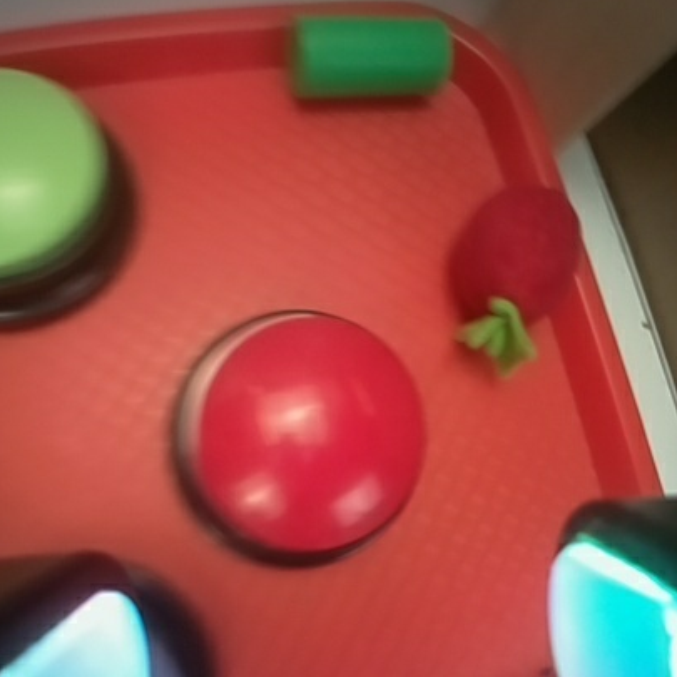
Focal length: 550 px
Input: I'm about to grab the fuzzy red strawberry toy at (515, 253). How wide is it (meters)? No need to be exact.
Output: 0.04 m
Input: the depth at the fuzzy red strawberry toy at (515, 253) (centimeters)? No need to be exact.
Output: 19 cm
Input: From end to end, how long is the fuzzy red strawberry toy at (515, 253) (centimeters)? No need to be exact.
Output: 7 cm
